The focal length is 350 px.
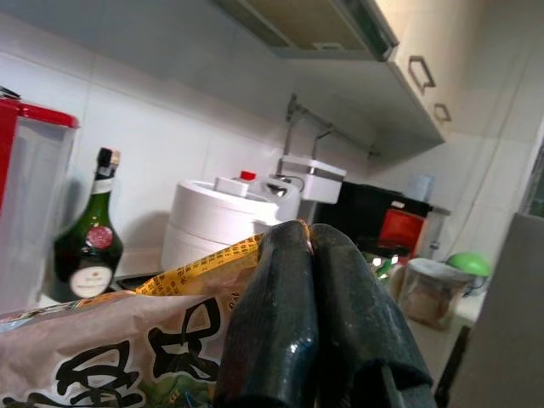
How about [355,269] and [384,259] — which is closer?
[355,269]

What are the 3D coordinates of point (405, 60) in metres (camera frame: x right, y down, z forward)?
(0.294, -0.320, 0.764)

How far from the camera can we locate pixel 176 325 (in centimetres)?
10.4

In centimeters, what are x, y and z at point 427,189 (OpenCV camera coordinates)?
(50.8, -5.0, 114.0)

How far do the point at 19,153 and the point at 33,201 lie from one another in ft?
0.15

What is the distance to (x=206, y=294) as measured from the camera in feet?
0.34

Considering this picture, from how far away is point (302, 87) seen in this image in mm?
991

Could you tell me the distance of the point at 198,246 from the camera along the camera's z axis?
1.753 ft

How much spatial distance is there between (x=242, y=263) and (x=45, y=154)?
30.2 cm

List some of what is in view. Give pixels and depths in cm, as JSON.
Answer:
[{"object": "packet", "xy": [101, 345], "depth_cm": 10.6}]

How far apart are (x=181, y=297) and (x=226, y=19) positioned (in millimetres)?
762

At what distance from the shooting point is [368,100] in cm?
106.2

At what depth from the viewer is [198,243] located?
1.752 feet

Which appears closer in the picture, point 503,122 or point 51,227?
point 51,227

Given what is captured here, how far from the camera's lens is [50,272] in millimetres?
484

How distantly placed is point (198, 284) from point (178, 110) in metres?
0.66

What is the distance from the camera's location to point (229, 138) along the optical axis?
2.746 feet

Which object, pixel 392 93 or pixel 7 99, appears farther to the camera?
pixel 392 93
